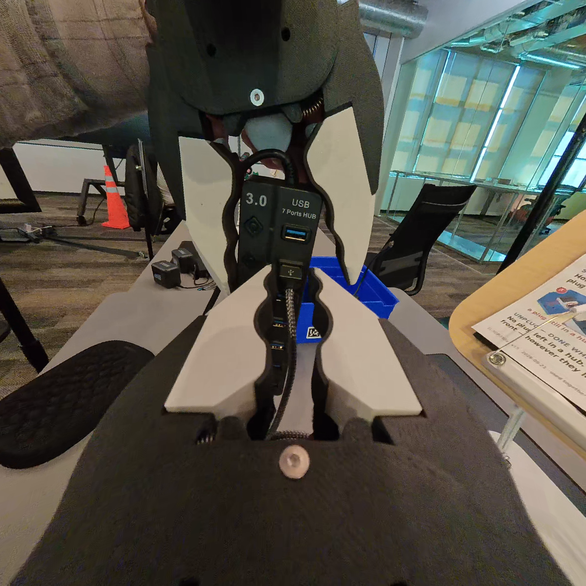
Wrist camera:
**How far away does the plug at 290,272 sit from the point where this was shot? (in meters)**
Roughly 0.145 m.

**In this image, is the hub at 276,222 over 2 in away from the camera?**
Yes.

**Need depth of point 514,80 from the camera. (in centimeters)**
Estimated at 458.3 cm.

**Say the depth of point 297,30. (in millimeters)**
Roughly 95 mm from the viewpoint.

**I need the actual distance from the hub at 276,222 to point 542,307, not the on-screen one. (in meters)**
Around 0.268 m.

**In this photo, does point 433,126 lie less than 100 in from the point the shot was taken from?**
No.

